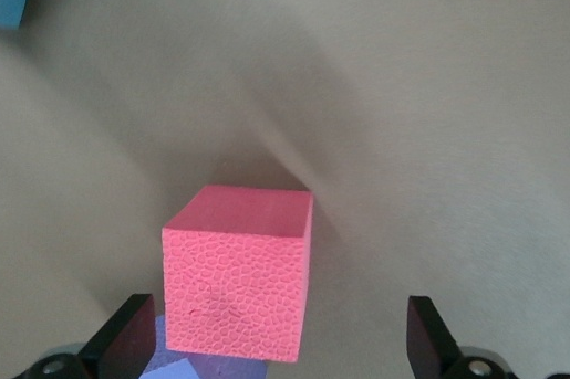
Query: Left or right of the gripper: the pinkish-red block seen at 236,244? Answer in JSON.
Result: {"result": "left"}
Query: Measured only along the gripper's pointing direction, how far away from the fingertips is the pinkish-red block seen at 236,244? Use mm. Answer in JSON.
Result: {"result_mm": 18}
